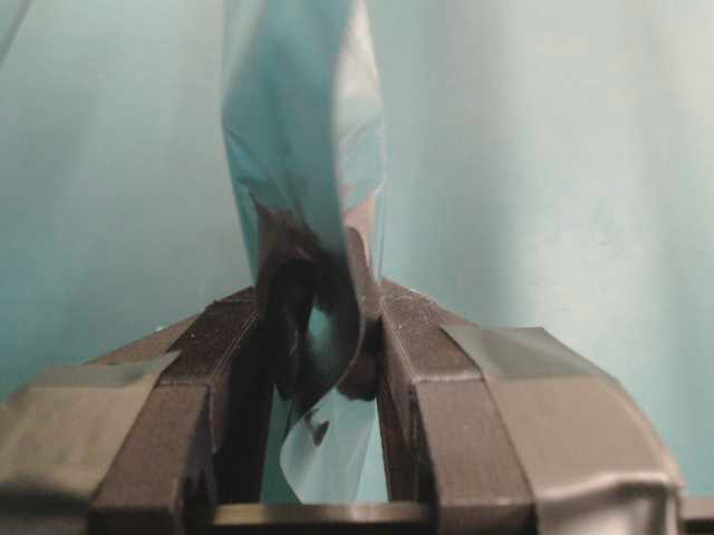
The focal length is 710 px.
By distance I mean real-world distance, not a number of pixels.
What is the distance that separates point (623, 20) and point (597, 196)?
0.08 m

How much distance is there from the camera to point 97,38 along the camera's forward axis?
8.78 inches

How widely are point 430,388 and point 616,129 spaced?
0.16m

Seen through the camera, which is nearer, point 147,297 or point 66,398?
point 66,398

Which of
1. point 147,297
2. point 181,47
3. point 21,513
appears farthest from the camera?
point 181,47

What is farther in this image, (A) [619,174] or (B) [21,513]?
(A) [619,174]

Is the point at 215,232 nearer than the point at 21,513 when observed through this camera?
No

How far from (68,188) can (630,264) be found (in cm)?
15.6

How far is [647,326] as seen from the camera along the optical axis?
0.19 m

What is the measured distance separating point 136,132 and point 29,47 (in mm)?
49

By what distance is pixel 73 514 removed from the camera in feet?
0.23

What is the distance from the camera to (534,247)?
198 mm

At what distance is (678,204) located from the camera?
209 millimetres

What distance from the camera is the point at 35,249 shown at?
0.18 m

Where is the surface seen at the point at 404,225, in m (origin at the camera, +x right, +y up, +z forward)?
(0.017, 0.010, 0.198)

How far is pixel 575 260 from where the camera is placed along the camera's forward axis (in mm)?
197

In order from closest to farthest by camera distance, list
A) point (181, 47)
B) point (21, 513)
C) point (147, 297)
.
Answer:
1. point (21, 513)
2. point (147, 297)
3. point (181, 47)

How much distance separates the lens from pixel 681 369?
18.3 centimetres

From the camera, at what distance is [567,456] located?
2.96 inches

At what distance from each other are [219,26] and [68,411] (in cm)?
17.5

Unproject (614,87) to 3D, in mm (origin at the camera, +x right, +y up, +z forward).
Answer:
(88, 57, 231)

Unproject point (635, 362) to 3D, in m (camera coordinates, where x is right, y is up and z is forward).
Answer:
(0.075, -0.026, 0.183)

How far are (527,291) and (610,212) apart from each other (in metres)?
0.04
